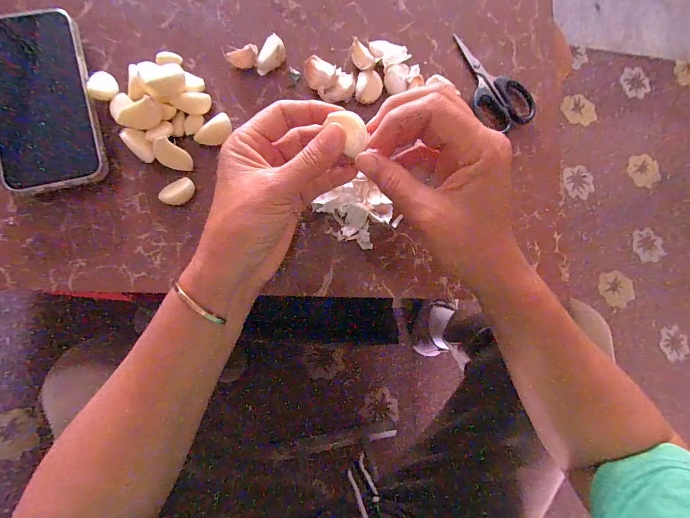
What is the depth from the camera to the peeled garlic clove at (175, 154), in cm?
27.4
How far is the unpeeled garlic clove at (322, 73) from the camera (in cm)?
29.8
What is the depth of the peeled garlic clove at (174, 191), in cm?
27.9
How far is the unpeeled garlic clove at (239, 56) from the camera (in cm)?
29.4
